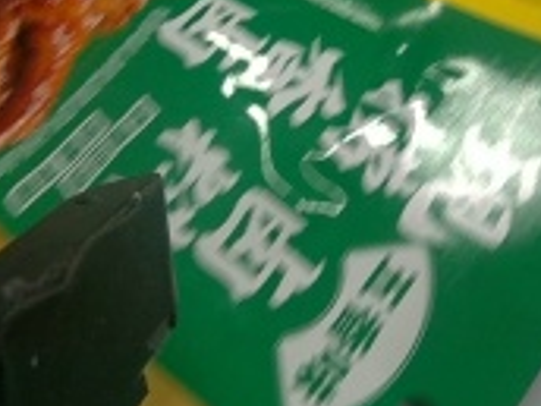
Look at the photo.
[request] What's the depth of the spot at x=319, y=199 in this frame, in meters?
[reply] 0.146 m
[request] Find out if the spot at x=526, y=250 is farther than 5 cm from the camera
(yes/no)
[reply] yes
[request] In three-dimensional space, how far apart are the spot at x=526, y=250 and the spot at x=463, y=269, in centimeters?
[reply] 1.3 cm
